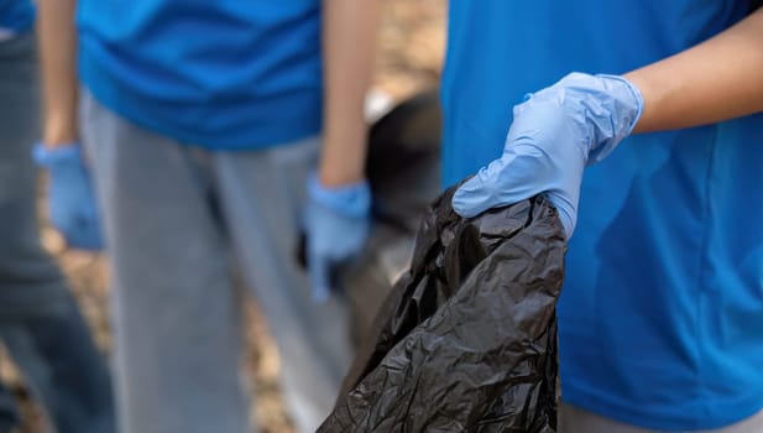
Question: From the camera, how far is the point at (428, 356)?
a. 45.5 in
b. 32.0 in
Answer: a

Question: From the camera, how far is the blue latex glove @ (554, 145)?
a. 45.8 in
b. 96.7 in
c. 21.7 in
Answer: a

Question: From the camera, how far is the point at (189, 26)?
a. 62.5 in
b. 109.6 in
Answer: a

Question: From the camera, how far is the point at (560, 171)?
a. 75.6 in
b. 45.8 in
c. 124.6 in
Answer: b

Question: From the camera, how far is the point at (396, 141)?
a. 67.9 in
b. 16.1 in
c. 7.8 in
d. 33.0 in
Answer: a

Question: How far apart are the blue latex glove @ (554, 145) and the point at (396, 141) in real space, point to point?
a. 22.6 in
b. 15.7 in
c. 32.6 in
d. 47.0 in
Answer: a

